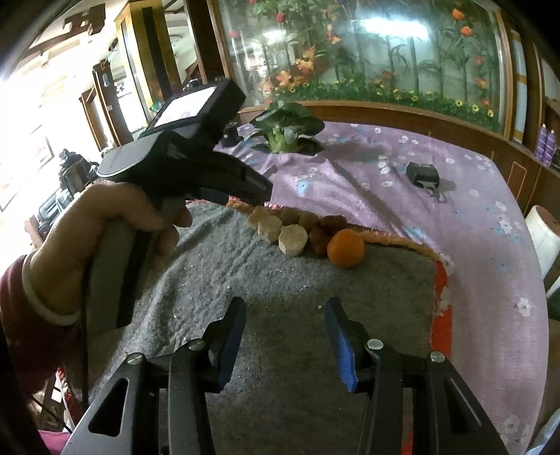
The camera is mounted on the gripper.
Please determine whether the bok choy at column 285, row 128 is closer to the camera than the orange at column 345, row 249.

No.

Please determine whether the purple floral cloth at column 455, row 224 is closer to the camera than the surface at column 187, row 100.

No.

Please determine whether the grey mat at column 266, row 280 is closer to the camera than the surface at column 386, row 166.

Yes.

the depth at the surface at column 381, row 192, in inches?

11.1 inches.

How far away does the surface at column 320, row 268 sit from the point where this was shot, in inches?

7.9 inches.

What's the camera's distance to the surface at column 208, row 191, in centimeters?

14.1 centimeters.

